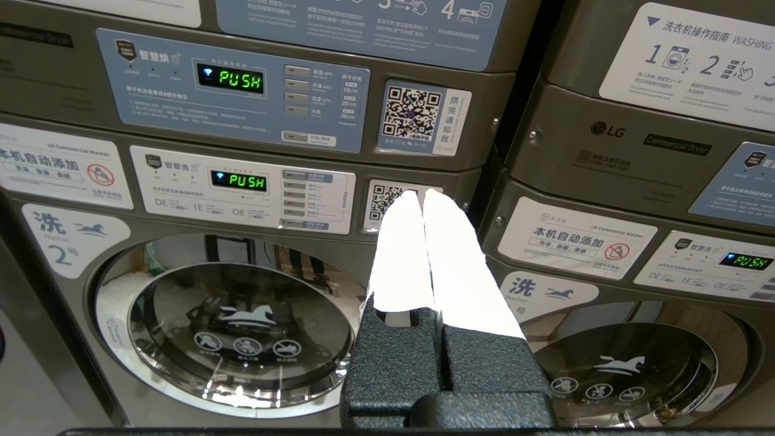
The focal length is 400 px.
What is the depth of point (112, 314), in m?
0.691
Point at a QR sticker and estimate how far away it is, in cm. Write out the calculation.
Location: (413, 105)
Opposite edges: (386, 109), (436, 118)
Span in pixels = √((436 - 386)² + (118 - 109)²) = 51 px
True span ≈ 6.2 cm
Depth = focal length · true span / span in pixels = 400 · 6.2 / 51 = 48.6 cm
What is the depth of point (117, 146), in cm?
48.0
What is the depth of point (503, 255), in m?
0.595
